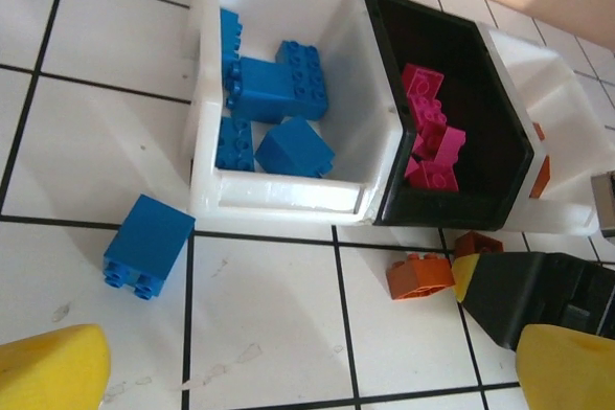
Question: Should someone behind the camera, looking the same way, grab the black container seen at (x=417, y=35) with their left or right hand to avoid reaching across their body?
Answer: right

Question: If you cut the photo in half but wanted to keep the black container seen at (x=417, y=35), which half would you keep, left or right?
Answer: right

